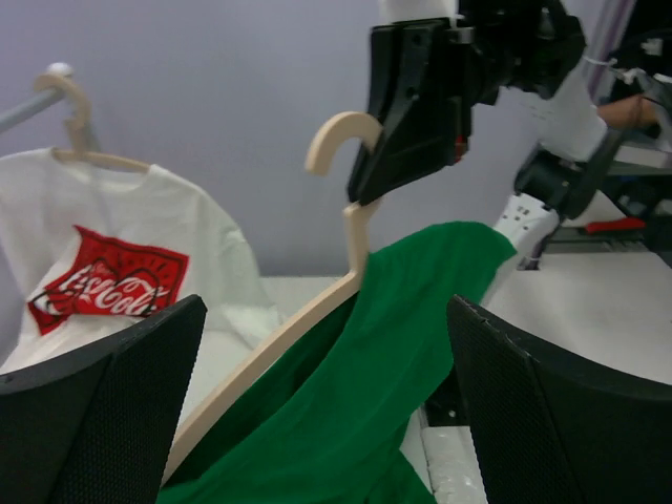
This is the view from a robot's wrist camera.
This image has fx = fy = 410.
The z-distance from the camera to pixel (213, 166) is 77 cm.
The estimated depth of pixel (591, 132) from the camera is 50 cm.
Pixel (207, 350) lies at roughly 72 cm from the camera.
